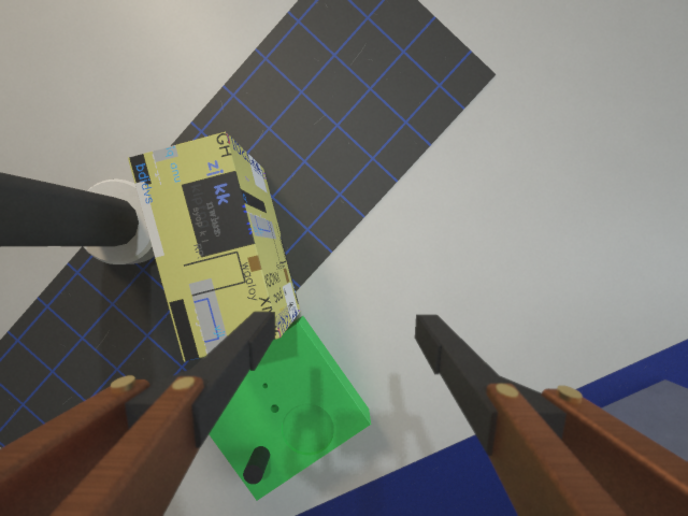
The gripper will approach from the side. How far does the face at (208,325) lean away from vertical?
~90 degrees.
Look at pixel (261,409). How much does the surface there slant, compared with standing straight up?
~90 degrees.
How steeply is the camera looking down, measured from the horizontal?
~88 degrees.
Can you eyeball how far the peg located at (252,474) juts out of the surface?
~2.3 cm.
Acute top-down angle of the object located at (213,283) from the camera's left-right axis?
~76 degrees.
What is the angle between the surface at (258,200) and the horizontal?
~90 degrees.
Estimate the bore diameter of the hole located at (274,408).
~0.9 cm.
